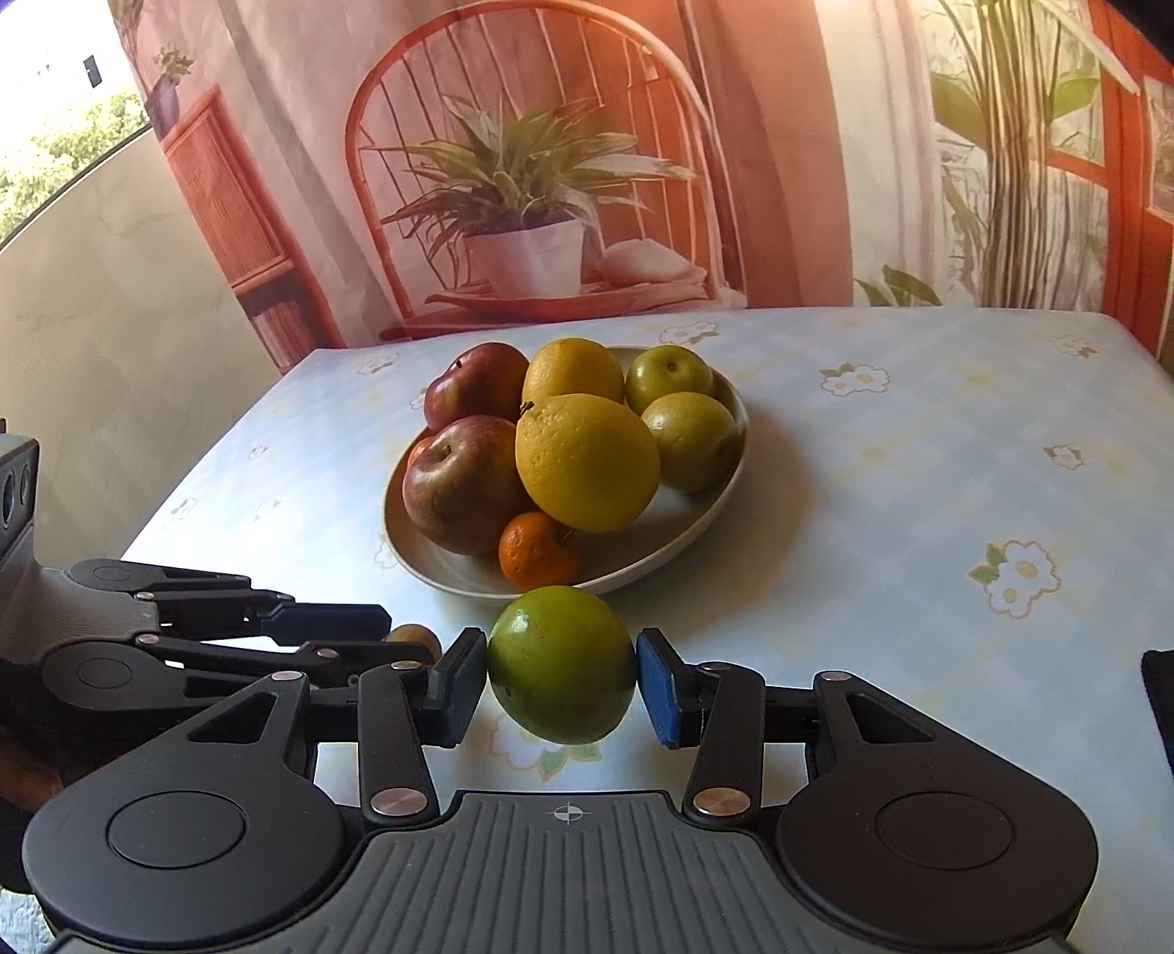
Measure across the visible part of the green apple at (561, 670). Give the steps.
Actual size ≈ 4.2 cm
Edges: (561, 585), (561, 744)
Size in pixels = 744 - 585 = 159 px
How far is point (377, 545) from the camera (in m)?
0.311
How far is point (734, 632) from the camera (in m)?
0.206
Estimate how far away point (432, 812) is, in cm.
5.7
